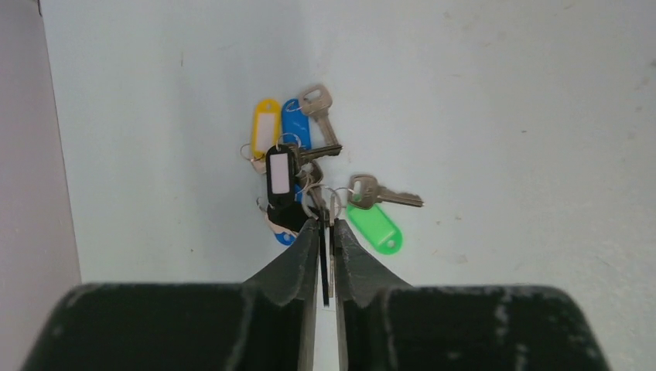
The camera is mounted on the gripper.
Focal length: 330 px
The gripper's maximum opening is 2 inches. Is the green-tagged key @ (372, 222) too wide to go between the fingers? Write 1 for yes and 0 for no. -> 0
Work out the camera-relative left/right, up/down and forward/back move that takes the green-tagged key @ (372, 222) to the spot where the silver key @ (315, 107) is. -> Left by 1.6 inches / up by 3.3 inches / forward by 0.5 inches
